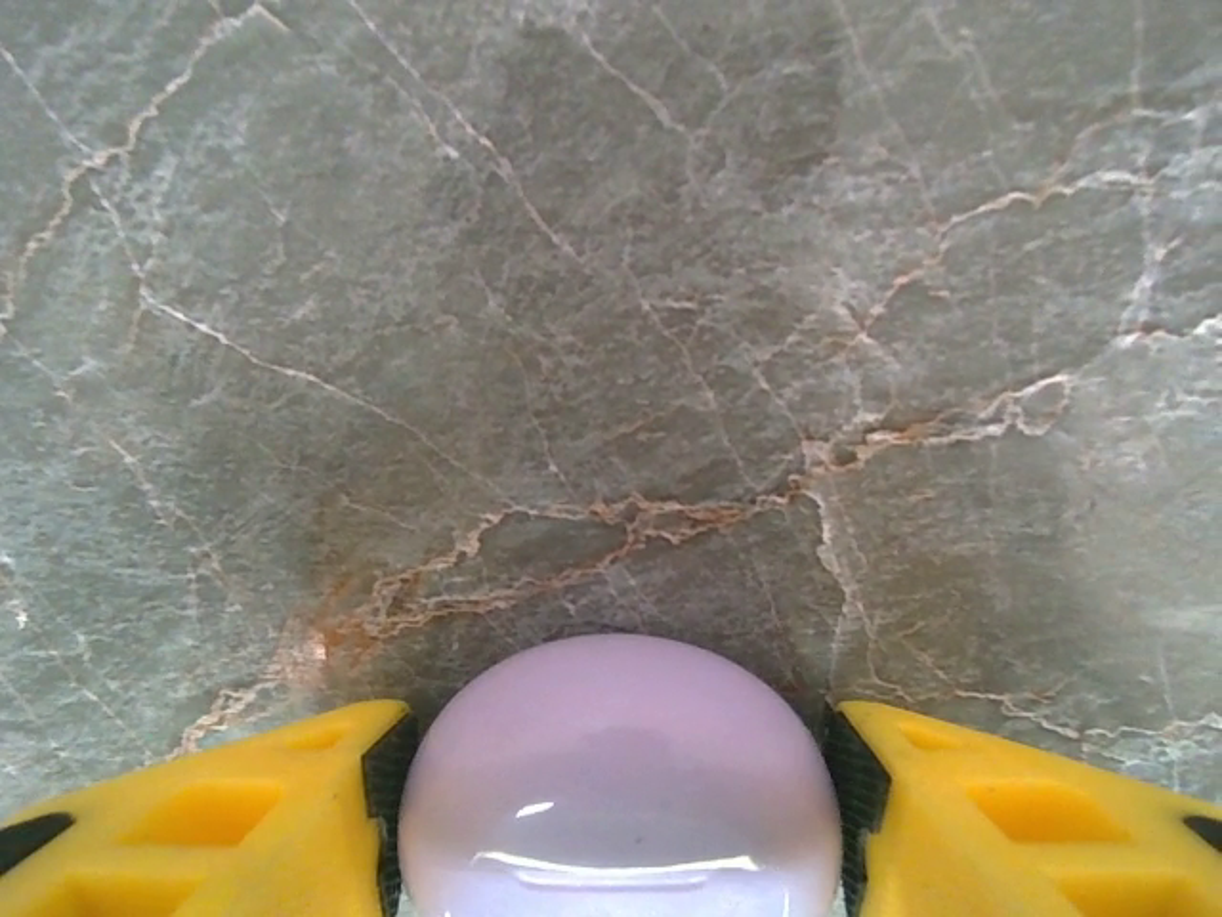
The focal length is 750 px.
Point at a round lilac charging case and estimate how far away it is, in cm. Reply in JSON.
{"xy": [621, 774], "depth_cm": 7.5}
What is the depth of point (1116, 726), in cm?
9.0
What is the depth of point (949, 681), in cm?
8.8
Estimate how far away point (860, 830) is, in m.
0.08
